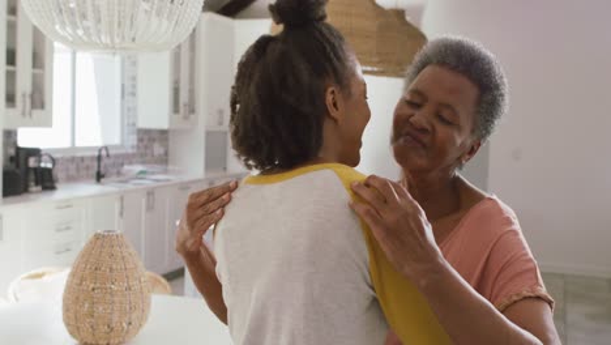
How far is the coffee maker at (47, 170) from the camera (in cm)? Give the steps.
Opposite edges: (45, 152), (46, 190)
True size ≈ 27.6 cm
Size in the image = √((46 − 45)² + (190 − 152)²) = 38 px
Focal length ≈ 700 px
Distance from the camera = focal length × true size ÷ size in the image = 700 × 27.6 ÷ 38 = 508.4 cm
